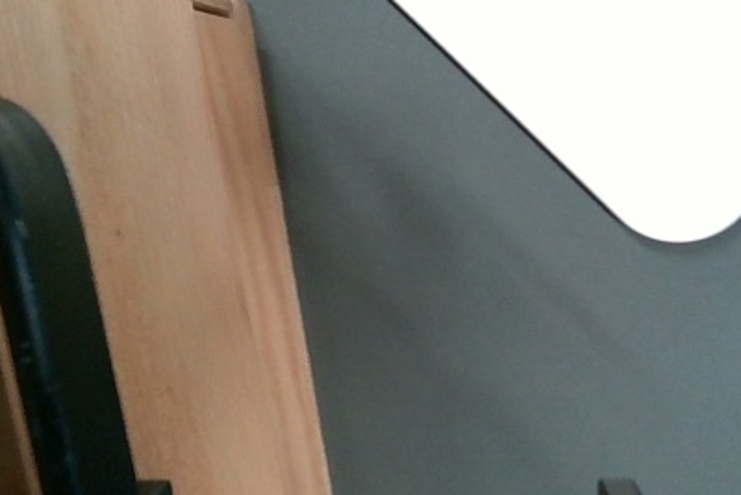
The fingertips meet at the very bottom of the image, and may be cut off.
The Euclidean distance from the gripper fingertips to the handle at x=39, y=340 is 81 millimeters.
